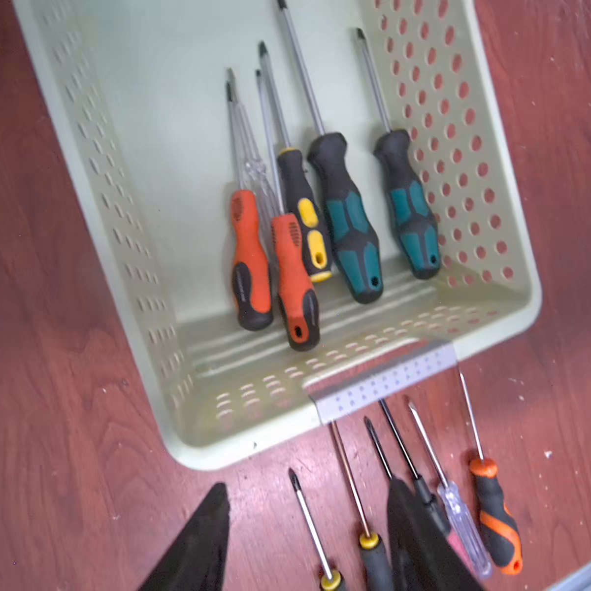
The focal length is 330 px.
Up or down, going by the wrist camera, to point the end effector at the teal-and-black screwdriver at 412,216? Tell me briefly. Answer: Up, toward the teal-and-black screwdriver at 412,216.
What's the distance between the gripper's fingertips and the pale green perforated bin at 133,62? A rough figure will do. Tell me briefly. Answer: Something like 10in.
The black-and-yellow screwdriver at 373,550 closer than 5in to the fingertips? Reply YES or NO. Answer: NO
How far does the teal-and-black screwdriver at 412,216 sit to either side of the jaws? A rough figure will do. Tell me briefly. Answer: 3in right, roughly.
Operator question: is the orange-and-black screwdriver at 251,263 on the right of the gripper? Reply YES or NO. Answer: NO
